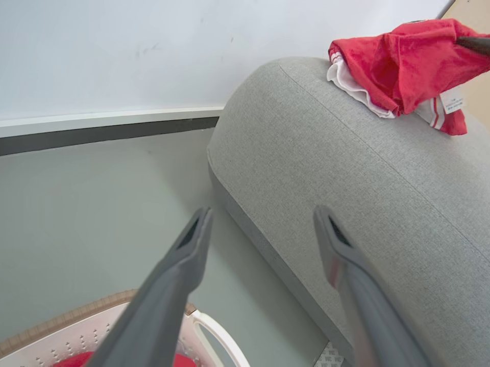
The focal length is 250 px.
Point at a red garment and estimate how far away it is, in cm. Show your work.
Location: (408, 64)
Opposite edges: (412, 23), (430, 98)
Apparent size = sqrt((430 - 412)^2 + (98 - 23)^2) = 77 px
Real size ≈ 10.4 cm
Depth = focal length * real size / apparent size = 250 * 10.4 / 77 = 33.8 cm
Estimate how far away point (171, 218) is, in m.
0.493
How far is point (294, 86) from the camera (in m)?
0.352
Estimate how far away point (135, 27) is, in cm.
41.1
